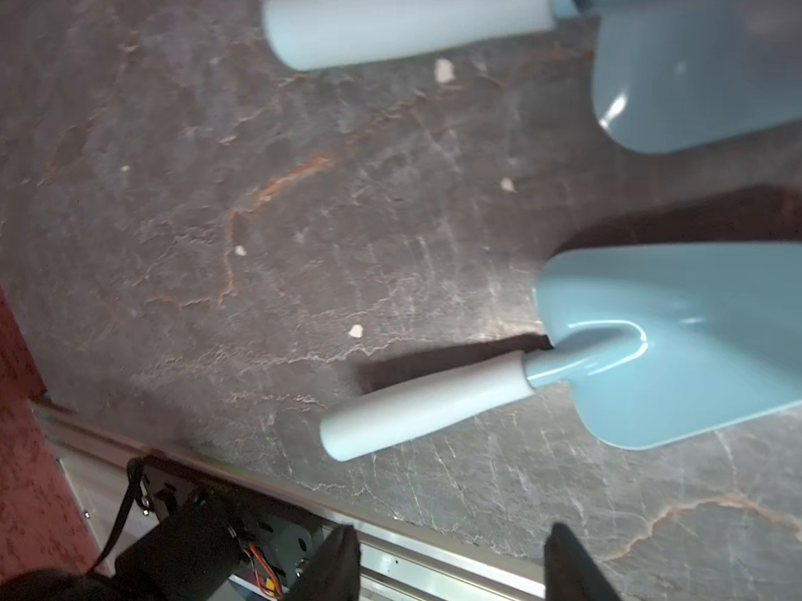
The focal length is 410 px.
### What's the remaining forward stroke to the blue shovel at pixel [698, 335]? Spell it out.
Six centimetres

### so is the blue shovel at pixel [698, 335] left of the tool tip or what
Nope

### Along the gripper frame's vertical axis, how far is the blue shovel at pixel [698, 335] from where the gripper points? Spell it out.
Up by two centimetres

